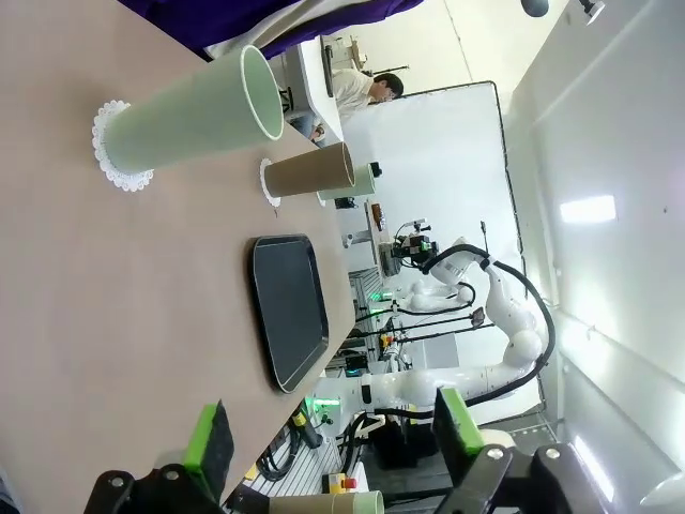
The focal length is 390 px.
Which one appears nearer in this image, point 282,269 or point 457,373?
point 282,269

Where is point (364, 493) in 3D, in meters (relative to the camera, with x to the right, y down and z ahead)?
(0.061, 0.485, 0.729)

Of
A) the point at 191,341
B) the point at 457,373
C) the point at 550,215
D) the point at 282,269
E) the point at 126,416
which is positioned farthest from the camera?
the point at 550,215

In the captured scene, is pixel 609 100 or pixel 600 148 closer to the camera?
pixel 609 100

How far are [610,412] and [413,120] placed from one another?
3288 millimetres

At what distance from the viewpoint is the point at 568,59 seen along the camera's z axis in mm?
2680

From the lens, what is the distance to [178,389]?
1.194 ft

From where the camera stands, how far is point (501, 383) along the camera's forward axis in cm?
101.7

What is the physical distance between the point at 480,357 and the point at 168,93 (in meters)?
3.63

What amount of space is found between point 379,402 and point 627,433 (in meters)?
2.97

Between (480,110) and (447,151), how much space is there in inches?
20.38

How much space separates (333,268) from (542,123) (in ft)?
11.52

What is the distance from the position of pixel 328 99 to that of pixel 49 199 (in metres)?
1.58

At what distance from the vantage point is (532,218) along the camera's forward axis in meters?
3.89

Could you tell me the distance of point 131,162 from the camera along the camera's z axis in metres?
0.32

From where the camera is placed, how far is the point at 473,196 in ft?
11.01

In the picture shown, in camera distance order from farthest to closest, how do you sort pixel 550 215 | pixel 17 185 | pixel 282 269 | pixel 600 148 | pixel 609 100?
pixel 550 215 > pixel 600 148 > pixel 609 100 > pixel 282 269 > pixel 17 185

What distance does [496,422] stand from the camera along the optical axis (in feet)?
12.99

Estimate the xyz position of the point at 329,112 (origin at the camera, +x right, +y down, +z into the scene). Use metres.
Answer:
(-0.030, -0.665, 1.610)

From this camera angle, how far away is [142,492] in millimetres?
82

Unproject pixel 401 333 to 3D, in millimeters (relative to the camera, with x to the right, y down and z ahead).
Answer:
(499, 517, 2883)

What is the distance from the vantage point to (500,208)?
10.997 ft

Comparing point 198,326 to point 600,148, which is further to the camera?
point 600,148
